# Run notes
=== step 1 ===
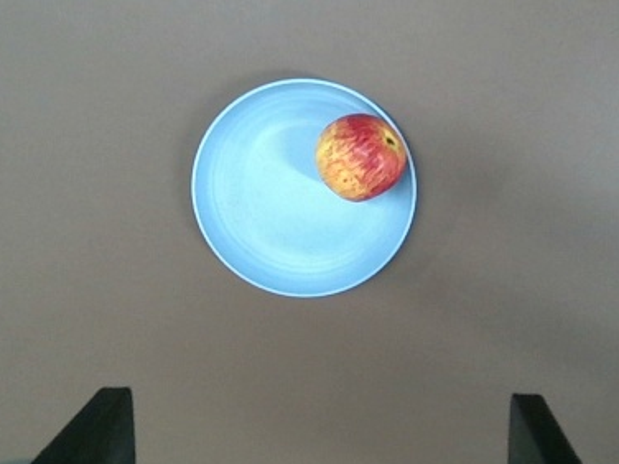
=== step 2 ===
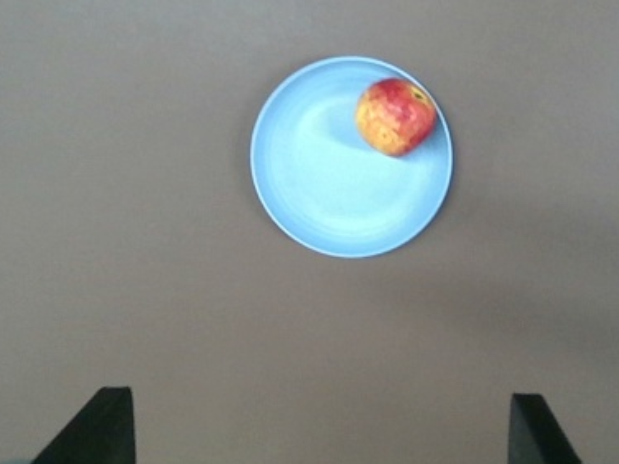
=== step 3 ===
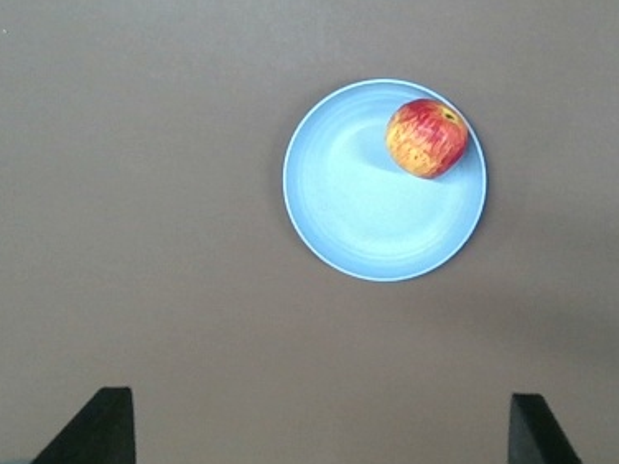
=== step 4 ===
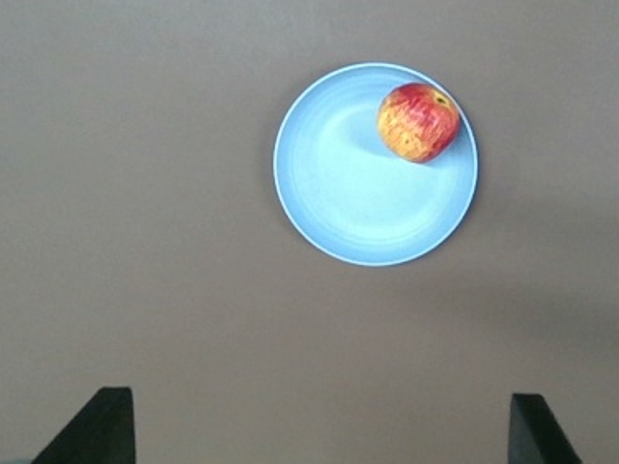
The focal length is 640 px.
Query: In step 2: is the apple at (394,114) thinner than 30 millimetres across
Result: nope
